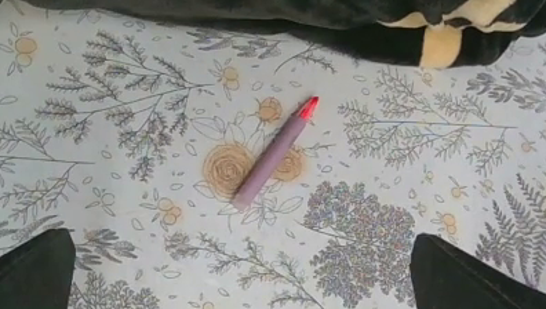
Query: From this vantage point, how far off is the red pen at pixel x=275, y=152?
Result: 414 millimetres
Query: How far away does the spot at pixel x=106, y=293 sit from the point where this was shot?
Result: 358 millimetres
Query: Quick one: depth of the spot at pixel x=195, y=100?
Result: 412 millimetres
